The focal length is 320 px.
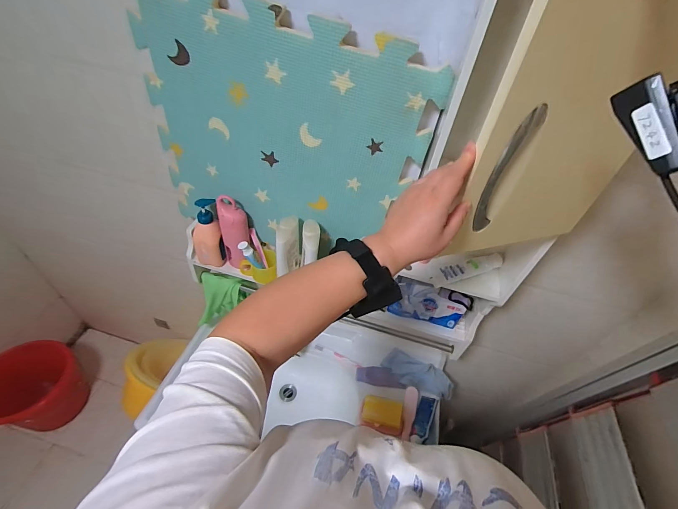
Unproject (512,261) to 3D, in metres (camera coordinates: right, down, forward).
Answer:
(0.369, 0.015, 0.679)

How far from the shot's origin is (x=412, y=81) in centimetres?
49.4

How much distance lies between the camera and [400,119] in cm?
54.1

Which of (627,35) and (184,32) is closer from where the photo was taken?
(627,35)

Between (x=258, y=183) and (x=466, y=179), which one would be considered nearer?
(x=466, y=179)

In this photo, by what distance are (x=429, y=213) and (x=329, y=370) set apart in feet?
3.022

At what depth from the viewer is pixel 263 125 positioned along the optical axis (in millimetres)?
621

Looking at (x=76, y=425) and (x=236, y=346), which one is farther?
(x=76, y=425)

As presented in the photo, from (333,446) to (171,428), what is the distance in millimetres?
122

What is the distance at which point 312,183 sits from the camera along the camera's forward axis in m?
0.685

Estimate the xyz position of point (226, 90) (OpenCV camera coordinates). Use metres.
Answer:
(-0.205, -0.300, 0.587)

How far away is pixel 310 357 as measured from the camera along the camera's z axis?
3.697 feet

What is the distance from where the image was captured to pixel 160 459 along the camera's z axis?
204 millimetres

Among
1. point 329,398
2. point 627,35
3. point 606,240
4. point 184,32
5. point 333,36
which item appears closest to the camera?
point 627,35

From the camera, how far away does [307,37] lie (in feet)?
1.596

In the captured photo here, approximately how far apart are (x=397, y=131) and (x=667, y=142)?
385 millimetres

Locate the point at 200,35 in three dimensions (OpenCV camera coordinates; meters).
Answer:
(-0.224, -0.356, 0.522)

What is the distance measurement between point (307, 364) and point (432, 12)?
1023mm

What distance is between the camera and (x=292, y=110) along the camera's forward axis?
0.575 meters

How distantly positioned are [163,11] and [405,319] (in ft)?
2.613

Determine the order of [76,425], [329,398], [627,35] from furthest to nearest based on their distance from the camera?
[76,425], [329,398], [627,35]

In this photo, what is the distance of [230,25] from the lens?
506 mm

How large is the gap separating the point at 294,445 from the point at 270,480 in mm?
43
